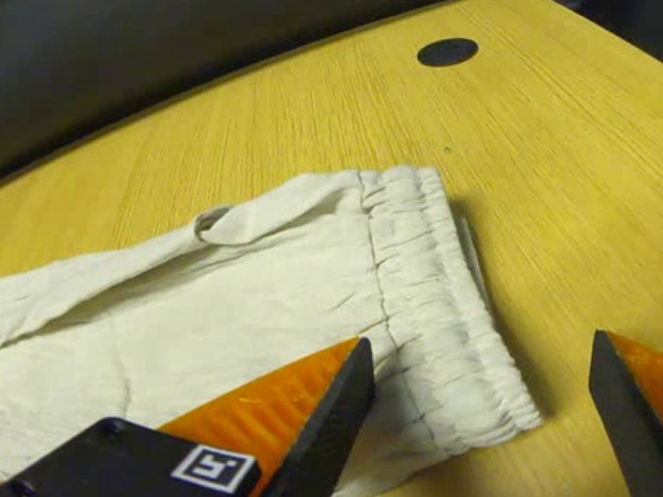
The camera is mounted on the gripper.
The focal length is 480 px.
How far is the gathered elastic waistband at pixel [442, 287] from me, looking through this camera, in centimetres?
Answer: I'd estimate 17.5cm.
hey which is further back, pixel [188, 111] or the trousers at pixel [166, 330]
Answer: Pixel [188, 111], it's more distant.
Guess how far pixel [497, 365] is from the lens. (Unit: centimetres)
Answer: It's 14.8cm away.
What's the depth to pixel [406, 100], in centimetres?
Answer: The depth is 32.9cm.
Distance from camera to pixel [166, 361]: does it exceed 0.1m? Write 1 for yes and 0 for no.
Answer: 1
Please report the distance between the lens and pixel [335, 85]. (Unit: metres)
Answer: I'd say 0.388m.
